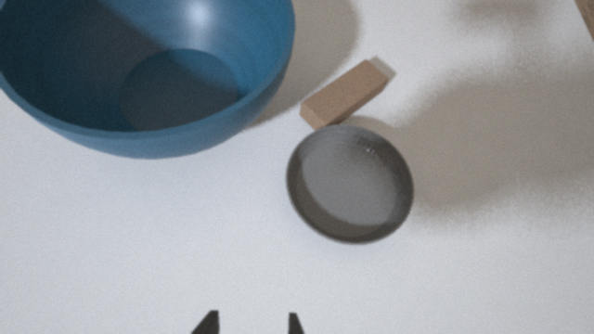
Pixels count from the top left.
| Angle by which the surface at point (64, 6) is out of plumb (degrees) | 16 |
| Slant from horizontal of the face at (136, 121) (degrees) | 1 |
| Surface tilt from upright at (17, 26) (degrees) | 7 |
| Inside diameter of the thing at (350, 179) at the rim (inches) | 3 |
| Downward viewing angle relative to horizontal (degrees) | 64 |
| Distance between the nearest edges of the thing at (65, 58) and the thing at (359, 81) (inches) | 1 |
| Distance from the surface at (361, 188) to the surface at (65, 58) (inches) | 8 |
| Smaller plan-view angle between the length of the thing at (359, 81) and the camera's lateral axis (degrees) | 42 |
